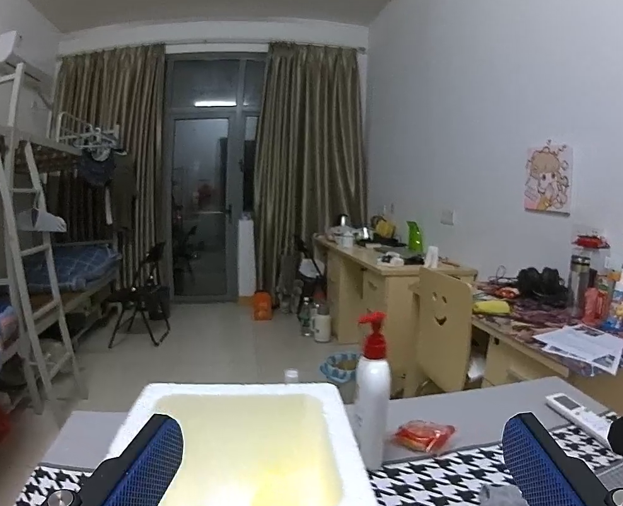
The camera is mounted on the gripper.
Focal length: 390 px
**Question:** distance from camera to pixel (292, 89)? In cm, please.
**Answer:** Around 375.2 centimetres.

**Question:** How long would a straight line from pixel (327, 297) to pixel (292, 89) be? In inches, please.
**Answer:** Around 84.7 inches.

